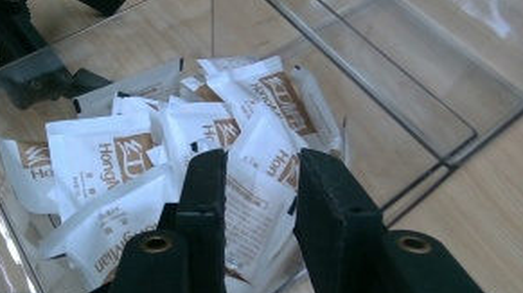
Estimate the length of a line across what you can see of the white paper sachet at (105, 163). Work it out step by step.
True size ~ 4.3 cm
Endpoints: (54, 171), (148, 158)
Size in the image = sqrt((148 - 54)**2 + (171 - 158)**2) = 95 px
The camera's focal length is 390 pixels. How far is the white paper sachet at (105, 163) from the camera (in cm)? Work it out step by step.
Depth = focal length * true size / size in the image = 390 * 4.3 / 95 = 17.7 cm
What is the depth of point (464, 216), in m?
0.248
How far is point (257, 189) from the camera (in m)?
0.188
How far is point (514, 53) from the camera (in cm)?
31.4
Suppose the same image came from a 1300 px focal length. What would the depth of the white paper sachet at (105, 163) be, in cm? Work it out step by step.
Depth = focal length * true size / size in the image = 1300 * 4.3 / 95 = 58.8 cm
